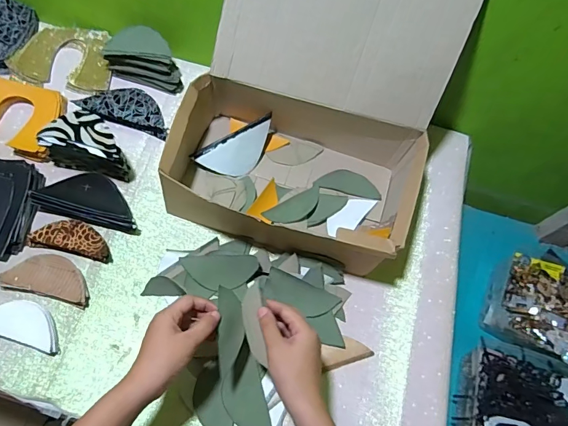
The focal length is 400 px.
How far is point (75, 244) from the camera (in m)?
0.566
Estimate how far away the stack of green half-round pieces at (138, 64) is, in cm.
68.0
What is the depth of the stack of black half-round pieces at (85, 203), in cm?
59.3
